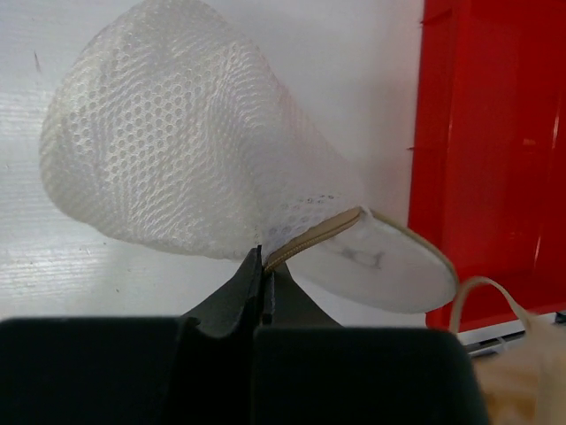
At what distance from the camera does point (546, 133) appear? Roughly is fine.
51 centimeters
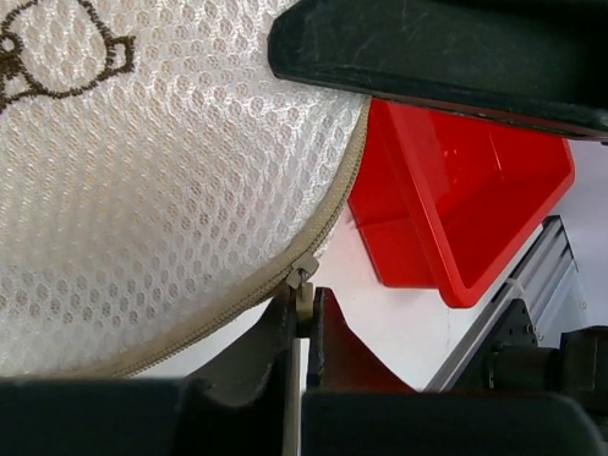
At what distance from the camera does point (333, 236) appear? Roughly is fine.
35 centimeters
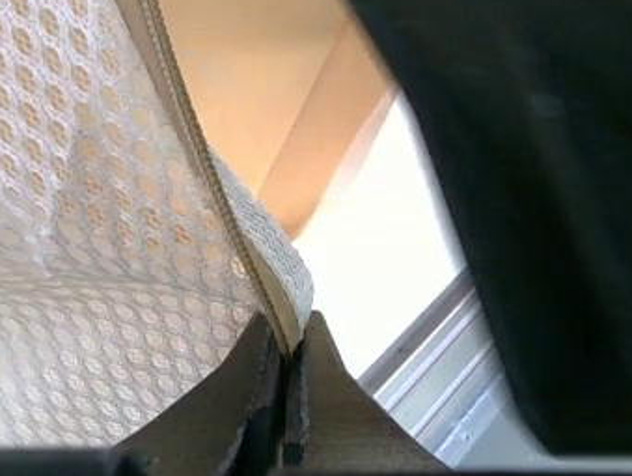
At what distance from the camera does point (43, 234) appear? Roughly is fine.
12 centimeters
